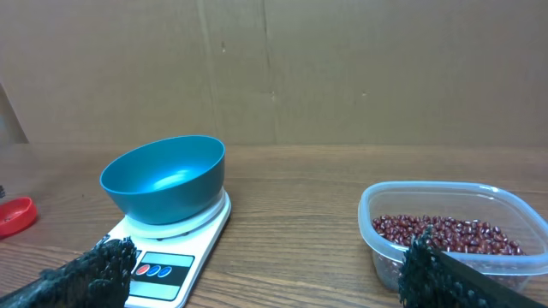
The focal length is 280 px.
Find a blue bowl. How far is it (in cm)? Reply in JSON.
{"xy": [163, 180], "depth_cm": 44.9}
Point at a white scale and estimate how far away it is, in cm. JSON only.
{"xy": [175, 245], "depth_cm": 34.2}
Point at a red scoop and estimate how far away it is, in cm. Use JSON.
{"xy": [18, 210], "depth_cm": 46.1}
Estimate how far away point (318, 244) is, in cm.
35.0
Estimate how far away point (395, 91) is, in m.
0.54
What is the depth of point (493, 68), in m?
0.48
